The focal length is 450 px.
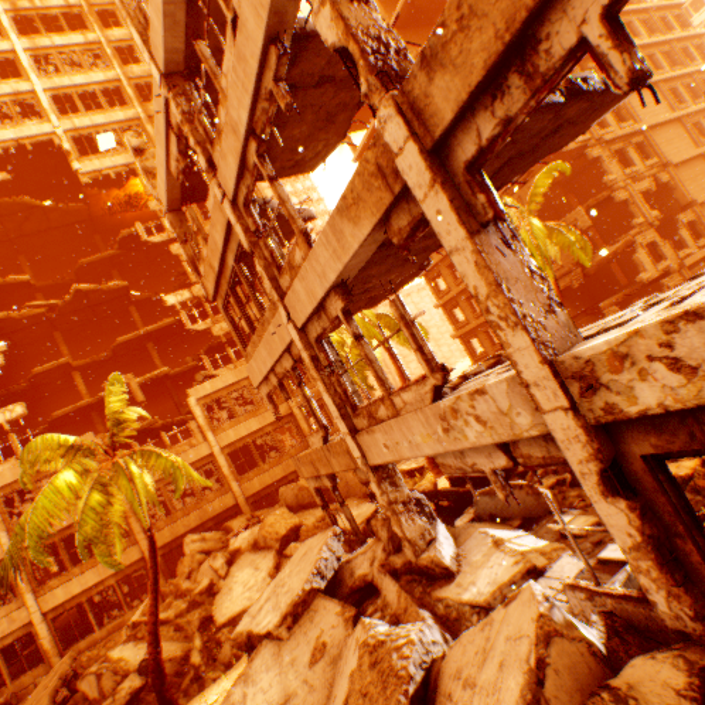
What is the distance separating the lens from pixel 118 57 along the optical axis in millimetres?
29430

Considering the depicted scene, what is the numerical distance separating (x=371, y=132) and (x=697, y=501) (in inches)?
1501

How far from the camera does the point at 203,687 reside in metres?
12.8

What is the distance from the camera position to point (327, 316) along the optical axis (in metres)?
8.00

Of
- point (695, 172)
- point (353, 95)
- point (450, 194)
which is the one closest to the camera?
point (450, 194)

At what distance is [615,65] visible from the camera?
3.10 metres

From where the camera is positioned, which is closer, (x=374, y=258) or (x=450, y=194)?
(x=450, y=194)

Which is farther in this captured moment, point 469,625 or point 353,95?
point 353,95

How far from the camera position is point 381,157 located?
16.7 feet

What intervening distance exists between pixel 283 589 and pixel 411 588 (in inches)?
135

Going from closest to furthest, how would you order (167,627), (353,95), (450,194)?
1. (450,194)
2. (353,95)
3. (167,627)

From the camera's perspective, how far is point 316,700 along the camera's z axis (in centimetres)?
740

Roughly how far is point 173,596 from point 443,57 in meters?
20.9

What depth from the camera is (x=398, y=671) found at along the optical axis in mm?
5324

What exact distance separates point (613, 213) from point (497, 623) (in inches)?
1513

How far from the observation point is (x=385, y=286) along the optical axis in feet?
31.6

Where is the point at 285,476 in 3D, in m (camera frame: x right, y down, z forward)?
(-3.83, 7.00, 25.21)

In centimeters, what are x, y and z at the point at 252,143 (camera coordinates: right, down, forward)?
(-171, -353, 770)

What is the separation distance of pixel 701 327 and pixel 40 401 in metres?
37.2

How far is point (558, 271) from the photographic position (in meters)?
29.9

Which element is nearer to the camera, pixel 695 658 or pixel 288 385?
pixel 695 658

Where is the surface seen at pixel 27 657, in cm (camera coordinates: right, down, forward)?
(-1921, 1803, 2549)

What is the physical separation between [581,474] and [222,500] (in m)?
22.2
